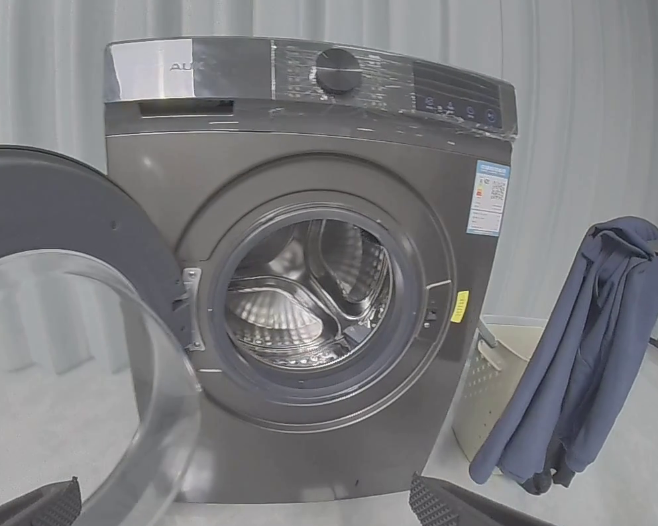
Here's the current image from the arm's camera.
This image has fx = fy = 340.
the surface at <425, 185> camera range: 502 mm
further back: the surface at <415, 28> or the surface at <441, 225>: The surface at <415, 28>
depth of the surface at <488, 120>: 493 mm
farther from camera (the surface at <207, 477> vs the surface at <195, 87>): The surface at <207, 477>
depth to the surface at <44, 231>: 213 mm
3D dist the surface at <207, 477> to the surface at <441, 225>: 616 mm
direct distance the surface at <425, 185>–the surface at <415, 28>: 785 mm
